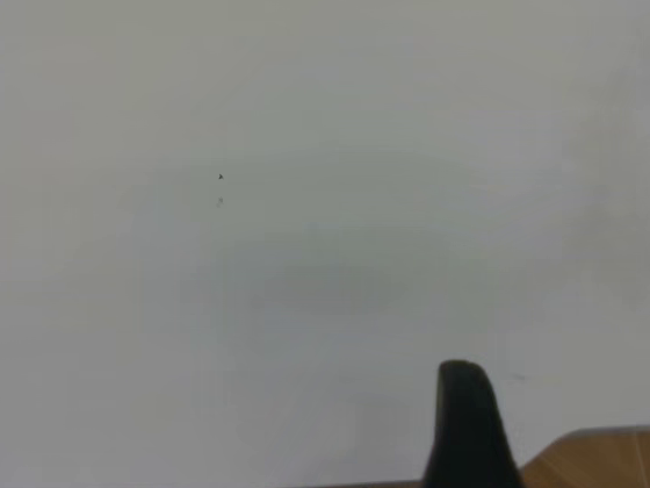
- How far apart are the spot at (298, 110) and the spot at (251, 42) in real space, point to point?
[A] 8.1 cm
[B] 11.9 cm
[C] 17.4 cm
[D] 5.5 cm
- A
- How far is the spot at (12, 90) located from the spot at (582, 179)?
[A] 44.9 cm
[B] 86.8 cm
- A
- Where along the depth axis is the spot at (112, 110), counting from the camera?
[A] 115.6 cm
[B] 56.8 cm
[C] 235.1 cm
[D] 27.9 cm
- B
